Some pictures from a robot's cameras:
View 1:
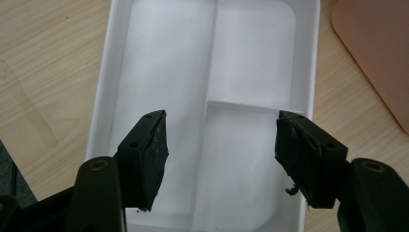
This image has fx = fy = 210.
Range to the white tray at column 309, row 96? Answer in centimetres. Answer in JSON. {"value_cm": 16.3}
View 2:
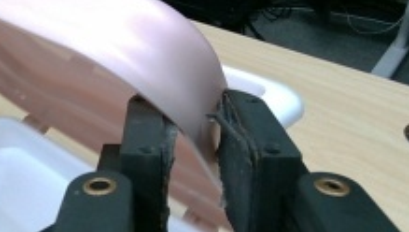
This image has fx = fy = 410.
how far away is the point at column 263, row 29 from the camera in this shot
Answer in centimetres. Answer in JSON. {"value_cm": 195.1}
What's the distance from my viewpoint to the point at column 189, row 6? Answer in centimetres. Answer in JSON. {"value_cm": 171.1}
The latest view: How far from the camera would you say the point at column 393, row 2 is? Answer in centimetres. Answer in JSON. {"value_cm": 203.2}
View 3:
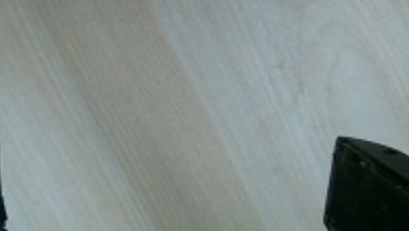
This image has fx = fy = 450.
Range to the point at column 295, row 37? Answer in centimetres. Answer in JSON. {"value_cm": 21.0}
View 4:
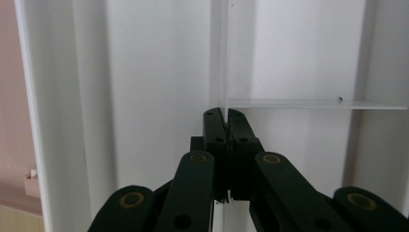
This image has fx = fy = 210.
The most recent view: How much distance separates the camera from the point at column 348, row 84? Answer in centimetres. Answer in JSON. {"value_cm": 17.3}
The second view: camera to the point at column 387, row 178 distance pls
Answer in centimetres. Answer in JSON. {"value_cm": 42.0}
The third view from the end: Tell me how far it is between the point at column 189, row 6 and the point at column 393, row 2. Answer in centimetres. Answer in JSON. {"value_cm": 101.9}
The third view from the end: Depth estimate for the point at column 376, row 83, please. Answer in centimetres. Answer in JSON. {"value_cm": 53.9}
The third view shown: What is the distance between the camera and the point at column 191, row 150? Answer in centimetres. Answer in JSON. {"value_cm": 20.1}
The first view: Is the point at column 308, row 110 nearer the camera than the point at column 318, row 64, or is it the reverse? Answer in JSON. {"value": "point at column 308, row 110"}
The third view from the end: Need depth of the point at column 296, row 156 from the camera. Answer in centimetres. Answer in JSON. {"value_cm": 7.7}
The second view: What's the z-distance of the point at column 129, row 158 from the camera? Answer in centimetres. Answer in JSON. {"value_cm": 7.4}
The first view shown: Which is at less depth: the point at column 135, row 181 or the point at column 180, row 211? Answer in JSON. {"value": "point at column 135, row 181"}
